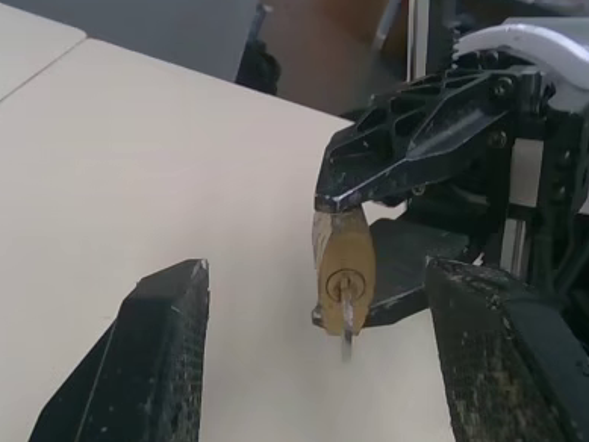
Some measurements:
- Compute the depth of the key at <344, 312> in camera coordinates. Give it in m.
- 0.120 meters
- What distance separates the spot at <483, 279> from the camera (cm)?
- 9.1 centimeters
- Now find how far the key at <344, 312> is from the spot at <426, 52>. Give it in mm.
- 86 millimeters
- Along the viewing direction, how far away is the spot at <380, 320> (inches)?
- 5.7 inches
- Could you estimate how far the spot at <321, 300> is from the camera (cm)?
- 12.0 centimeters
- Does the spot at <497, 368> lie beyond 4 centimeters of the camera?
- Yes
